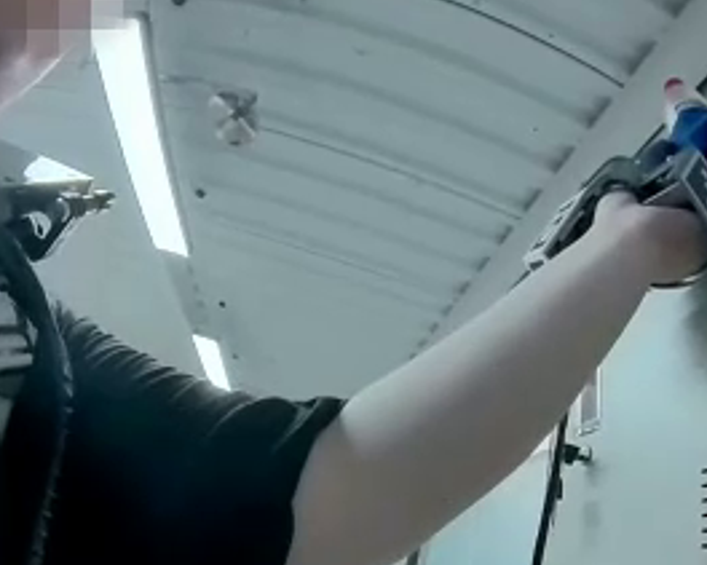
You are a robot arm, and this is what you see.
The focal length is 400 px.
Depth reading at the spot at pixel 421,119? Roughly is fine. 1.6 metres
Under 0.7 metres from the camera, the spot at pixel 373,73? (yes/no) no
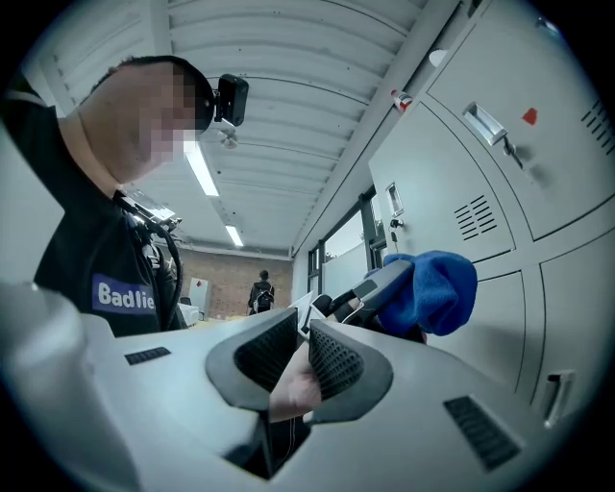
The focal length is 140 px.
Depth reading at the spot at pixel 219,306? Roughly is fine. 3.5 metres
Under 1 metre from the camera, the spot at pixel 257,191? (yes/no) no
